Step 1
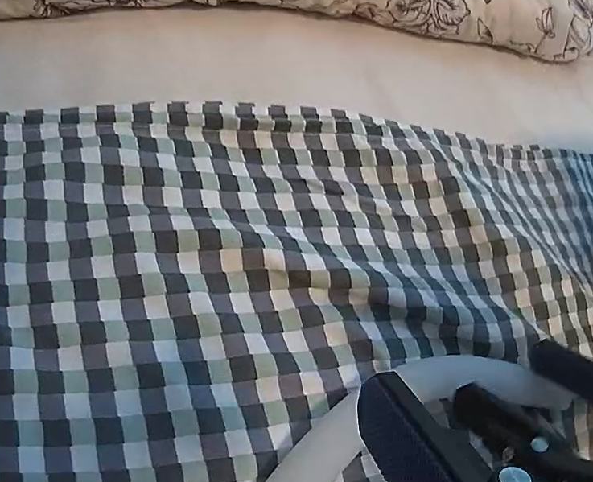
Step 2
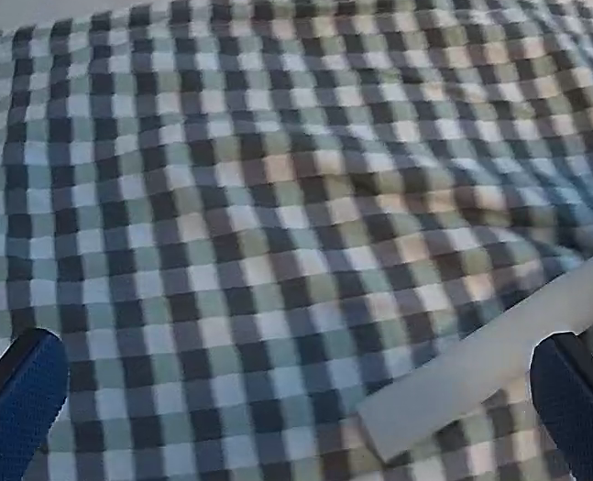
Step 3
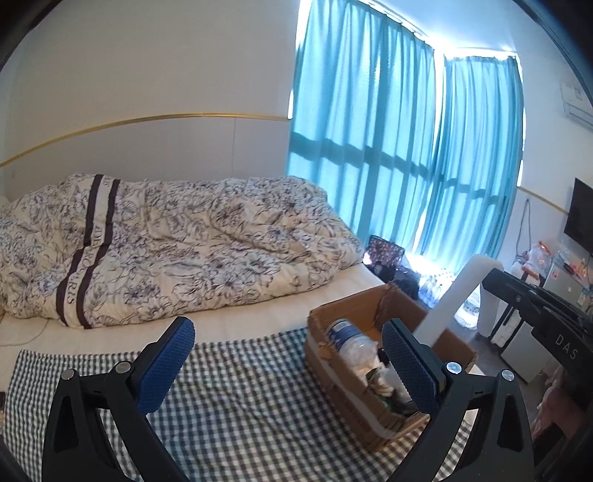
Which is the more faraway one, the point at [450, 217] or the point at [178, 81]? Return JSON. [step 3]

{"result": "point at [450, 217]"}

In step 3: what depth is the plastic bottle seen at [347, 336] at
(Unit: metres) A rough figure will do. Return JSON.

{"result_m": 0.35}

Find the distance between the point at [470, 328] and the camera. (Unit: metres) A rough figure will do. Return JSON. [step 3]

{"result_m": 1.29}

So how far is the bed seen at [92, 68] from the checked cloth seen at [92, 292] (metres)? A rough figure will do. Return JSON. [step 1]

{"result_m": 0.15}

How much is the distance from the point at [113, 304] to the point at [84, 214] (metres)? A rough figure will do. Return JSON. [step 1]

{"result_m": 0.04}

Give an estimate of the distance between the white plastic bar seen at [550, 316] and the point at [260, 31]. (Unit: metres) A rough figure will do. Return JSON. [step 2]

{"result_m": 0.17}

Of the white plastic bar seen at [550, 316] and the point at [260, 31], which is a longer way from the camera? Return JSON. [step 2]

{"result": "point at [260, 31]"}

